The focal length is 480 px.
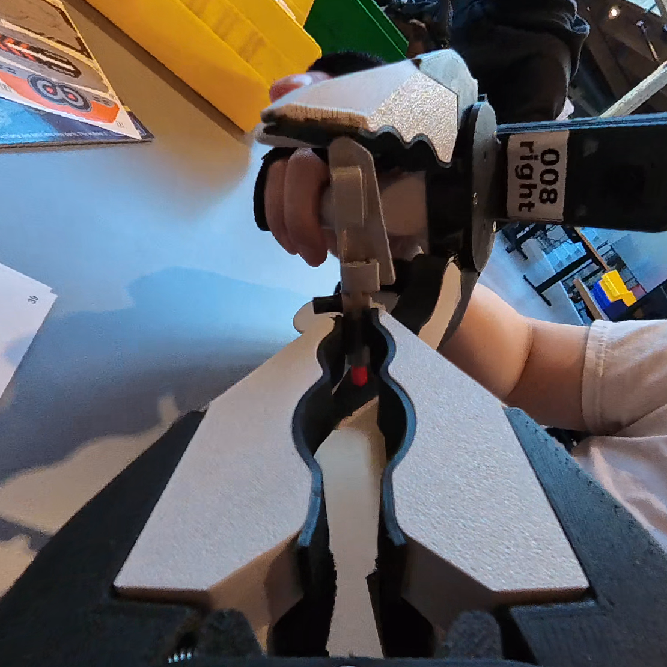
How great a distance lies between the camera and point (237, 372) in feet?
0.902

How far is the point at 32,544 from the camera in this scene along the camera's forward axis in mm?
161

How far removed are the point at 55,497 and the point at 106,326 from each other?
0.085 meters

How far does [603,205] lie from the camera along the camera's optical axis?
206mm

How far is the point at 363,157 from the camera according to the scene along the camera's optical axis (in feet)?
0.394

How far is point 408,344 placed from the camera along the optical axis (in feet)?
0.378

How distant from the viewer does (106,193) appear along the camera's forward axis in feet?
0.938

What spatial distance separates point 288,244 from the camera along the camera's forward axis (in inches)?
9.83

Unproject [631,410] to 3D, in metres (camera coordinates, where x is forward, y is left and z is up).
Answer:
(0.386, -0.250, -0.064)

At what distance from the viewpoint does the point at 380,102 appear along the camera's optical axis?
13.0 cm

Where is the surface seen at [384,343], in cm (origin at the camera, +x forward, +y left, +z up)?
(11.8, -1.3, -0.3)

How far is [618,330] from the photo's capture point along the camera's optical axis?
1.346ft

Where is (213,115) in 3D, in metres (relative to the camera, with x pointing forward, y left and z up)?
(0.446, 0.103, 0.192)

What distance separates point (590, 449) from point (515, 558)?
0.379 m

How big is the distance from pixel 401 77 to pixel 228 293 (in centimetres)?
19.4
